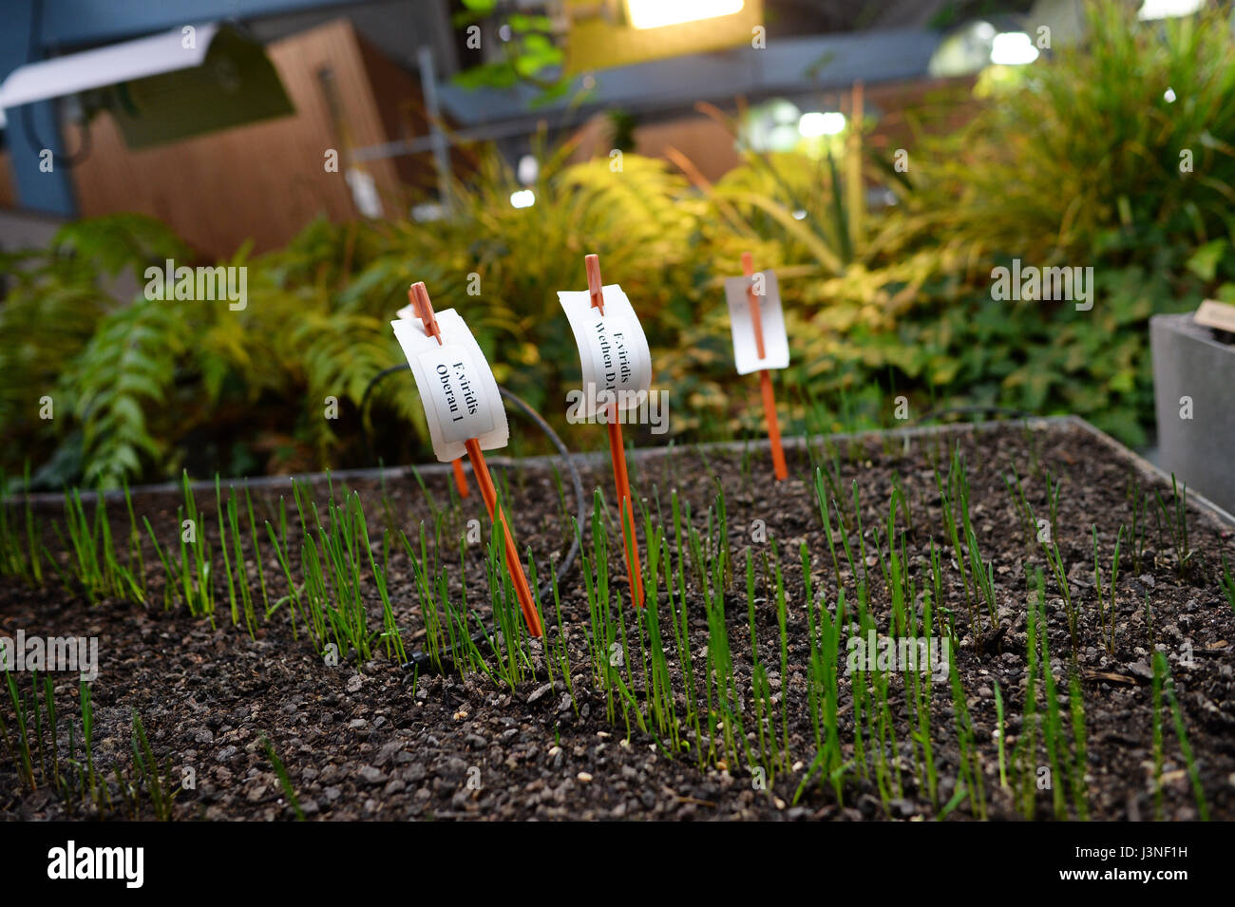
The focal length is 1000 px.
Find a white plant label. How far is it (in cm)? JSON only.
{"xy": [452, 384], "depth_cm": 50.0}
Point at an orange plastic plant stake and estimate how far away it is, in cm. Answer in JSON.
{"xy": [617, 456], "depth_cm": 56.0}
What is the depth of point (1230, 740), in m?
0.434
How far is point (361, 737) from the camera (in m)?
0.511
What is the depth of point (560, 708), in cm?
51.2
